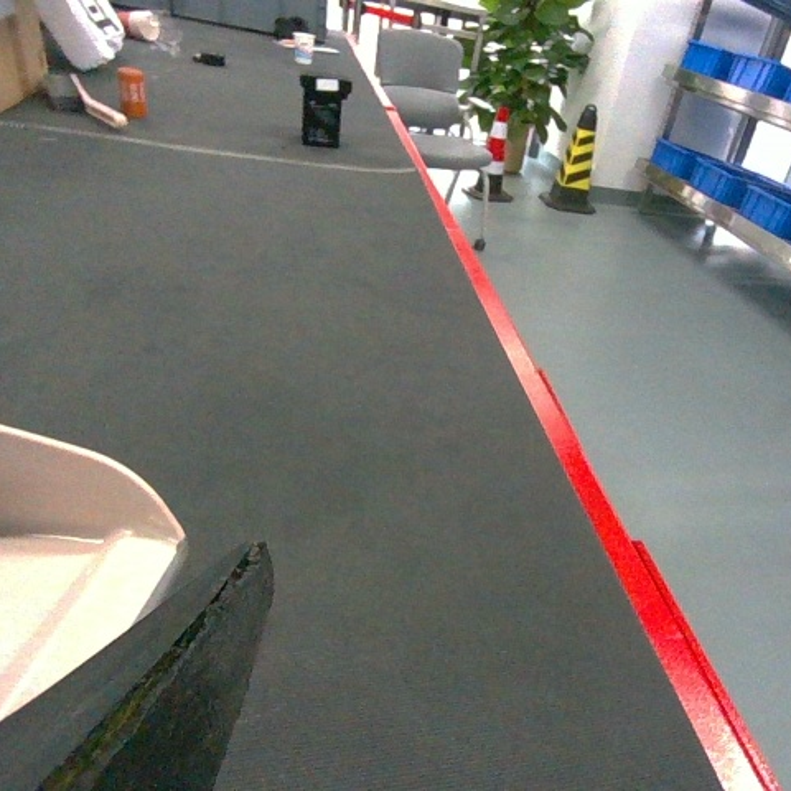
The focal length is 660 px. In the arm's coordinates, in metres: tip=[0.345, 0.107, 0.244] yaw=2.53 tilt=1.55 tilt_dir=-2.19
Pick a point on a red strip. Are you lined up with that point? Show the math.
Red strip: pixel (742, 767)
Spot straight below the gripper: below the image
Offset right in the image ~ 0.187 m
Offset up in the image ~ 0.151 m
Image right, in the arm's axes = (cos(yaw), sin(yaw)) = (cos(2.53), sin(2.53)) = (-0.819, 0.574)
Image up, in the arm's axes = (-sin(yaw), cos(yaw)) = (-0.574, -0.819)
Move = offset right * image right + offset up * image up = 0.187 * (-0.819, 0.574) + 0.151 * (-0.574, -0.819) = (-0.240, -0.016) m
New position = tip + move = (0.345, 0.107) + (-0.240, -0.016) = (0.105, 0.091) m
Distance to move = sqrt((-0.240)**2 + (-0.016)**2) = 0.241 m
Lined up (within 0.02 m)? 0.241 >= 0.02, so no
